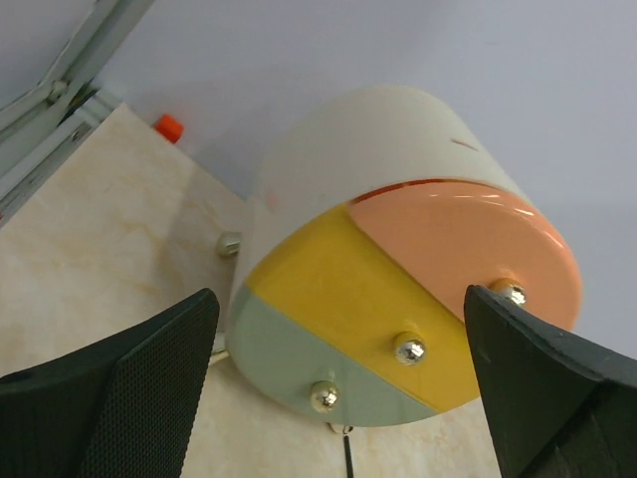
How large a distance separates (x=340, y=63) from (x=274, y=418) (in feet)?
1.183

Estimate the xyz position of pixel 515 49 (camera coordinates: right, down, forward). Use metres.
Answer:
(0.216, -0.208, 0.459)

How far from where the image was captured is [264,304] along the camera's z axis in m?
0.269

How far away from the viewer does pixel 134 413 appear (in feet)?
0.297

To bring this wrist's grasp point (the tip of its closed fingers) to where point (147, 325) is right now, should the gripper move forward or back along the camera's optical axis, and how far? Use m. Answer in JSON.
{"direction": "back", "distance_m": 0.039}

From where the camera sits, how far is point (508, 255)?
0.816ft

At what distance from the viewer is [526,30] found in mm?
447

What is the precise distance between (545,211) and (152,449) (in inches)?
24.20

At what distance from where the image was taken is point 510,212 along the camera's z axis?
0.763ft

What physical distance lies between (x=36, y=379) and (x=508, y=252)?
0.774 ft

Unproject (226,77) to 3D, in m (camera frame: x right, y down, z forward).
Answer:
(-0.100, -0.176, 0.471)

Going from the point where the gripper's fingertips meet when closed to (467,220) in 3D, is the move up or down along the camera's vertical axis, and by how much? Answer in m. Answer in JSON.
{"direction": "up", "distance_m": 0.030}

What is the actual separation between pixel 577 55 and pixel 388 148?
35.4 cm

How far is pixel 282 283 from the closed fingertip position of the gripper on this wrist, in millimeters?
115

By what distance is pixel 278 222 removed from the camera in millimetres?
269

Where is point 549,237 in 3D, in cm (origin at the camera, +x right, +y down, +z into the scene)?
(13.5, -0.1, 24.3)

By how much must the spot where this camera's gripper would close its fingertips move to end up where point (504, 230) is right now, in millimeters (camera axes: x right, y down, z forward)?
(98, -24, 90)

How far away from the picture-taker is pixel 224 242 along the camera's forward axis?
1.395 feet

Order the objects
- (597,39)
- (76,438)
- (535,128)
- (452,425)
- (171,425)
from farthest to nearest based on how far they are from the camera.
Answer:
(452,425), (535,128), (597,39), (171,425), (76,438)

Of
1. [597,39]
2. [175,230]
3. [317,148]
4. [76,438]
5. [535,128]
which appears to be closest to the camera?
[76,438]

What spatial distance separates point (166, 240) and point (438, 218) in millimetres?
248

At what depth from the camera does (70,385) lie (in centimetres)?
7.0

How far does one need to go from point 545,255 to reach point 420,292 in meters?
0.078

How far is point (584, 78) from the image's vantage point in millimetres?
481

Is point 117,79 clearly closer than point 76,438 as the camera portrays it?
No

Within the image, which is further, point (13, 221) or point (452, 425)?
point (452, 425)
